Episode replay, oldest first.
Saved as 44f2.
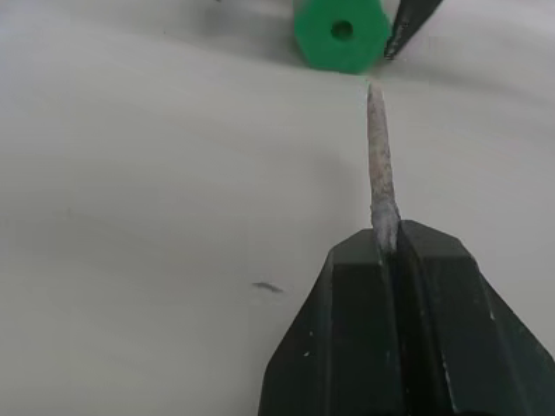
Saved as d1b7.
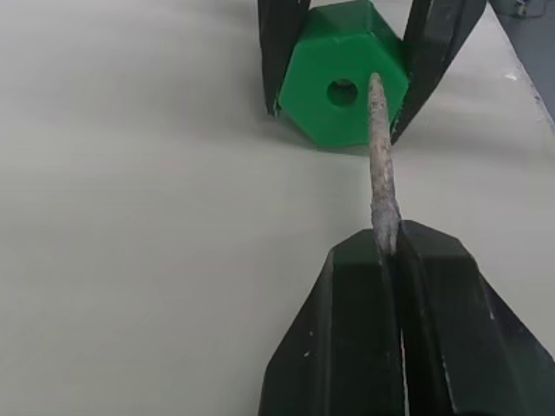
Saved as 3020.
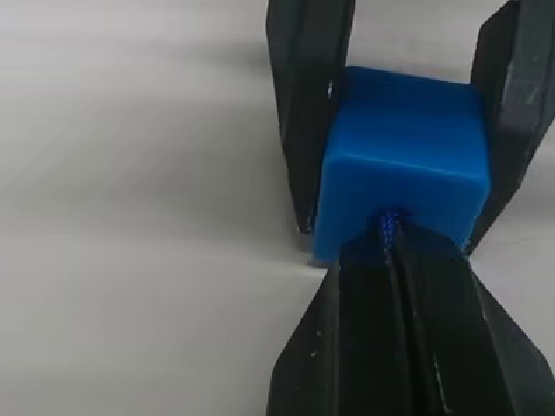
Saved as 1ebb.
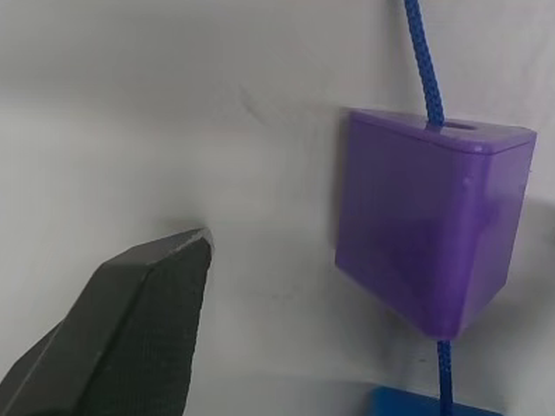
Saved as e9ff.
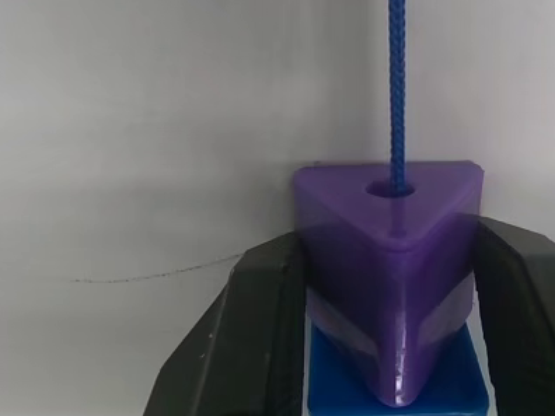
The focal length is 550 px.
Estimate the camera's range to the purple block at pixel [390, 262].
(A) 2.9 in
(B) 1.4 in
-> (A)
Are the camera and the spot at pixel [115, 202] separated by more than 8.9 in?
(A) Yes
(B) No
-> (B)
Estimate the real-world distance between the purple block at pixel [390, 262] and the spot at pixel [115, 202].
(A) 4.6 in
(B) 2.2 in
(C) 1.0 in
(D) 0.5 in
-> (B)
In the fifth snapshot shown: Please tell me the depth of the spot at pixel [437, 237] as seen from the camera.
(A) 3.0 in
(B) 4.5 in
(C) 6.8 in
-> (A)
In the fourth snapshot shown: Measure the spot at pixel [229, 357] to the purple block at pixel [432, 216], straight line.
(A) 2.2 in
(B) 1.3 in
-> (A)
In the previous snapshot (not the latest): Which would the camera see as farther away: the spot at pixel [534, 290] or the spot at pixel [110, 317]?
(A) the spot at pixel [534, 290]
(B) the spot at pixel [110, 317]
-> (A)
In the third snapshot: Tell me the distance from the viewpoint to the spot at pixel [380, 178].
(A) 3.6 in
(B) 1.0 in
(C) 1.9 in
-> (A)
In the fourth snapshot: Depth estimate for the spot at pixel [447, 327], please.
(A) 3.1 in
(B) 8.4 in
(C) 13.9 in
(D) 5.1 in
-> (A)
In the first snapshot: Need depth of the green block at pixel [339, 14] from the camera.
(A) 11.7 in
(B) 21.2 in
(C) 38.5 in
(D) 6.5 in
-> (D)
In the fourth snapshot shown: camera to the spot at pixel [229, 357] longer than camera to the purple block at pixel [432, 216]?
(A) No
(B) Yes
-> (B)
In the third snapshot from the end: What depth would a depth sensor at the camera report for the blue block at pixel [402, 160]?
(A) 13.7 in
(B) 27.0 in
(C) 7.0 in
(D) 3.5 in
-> (D)
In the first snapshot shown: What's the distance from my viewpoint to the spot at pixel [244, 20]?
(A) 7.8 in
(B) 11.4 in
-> (A)
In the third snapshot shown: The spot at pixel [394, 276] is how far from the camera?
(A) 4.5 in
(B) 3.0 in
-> (B)
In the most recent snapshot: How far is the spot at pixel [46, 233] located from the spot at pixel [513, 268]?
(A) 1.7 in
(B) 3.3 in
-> (B)
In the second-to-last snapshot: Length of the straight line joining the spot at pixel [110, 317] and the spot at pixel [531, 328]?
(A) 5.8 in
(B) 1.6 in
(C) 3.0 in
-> (C)
